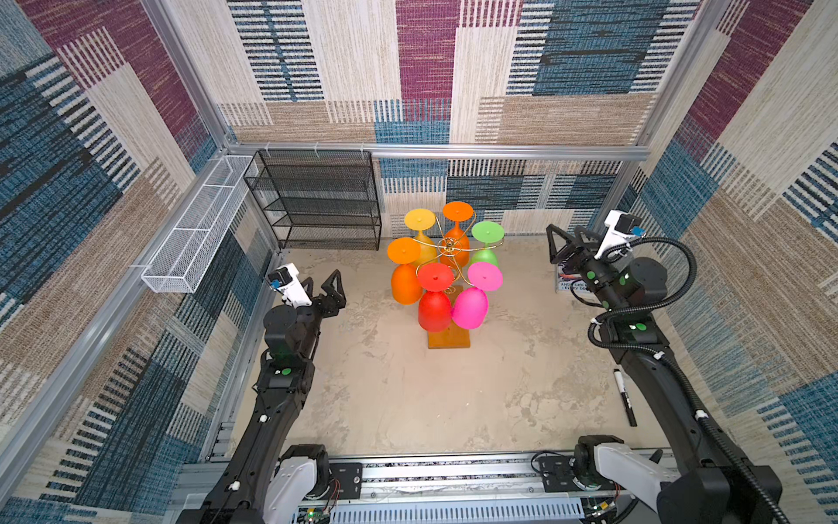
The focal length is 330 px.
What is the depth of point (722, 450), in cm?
40.9
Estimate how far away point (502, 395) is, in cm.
87.3
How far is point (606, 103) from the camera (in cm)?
89.9
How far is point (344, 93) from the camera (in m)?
0.86
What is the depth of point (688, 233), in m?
0.82
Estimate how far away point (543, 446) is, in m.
0.80
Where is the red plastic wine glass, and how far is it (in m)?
(434, 310), 0.758 m
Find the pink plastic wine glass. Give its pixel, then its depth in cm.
(469, 312), 78.4 cm
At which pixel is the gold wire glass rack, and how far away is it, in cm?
(450, 338), 96.1 cm
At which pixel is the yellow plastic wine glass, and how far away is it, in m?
(420, 219), 0.806 m
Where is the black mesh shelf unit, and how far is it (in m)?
(310, 199), 1.126 m
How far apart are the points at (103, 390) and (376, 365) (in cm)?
55.8
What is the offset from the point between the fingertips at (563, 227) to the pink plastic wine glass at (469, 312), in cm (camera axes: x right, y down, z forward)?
-18.6, 19.1, 8.3
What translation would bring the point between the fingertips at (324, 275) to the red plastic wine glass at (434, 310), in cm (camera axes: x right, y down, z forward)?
25.4, 8.1, -0.2
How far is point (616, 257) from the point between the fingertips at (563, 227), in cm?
12.8
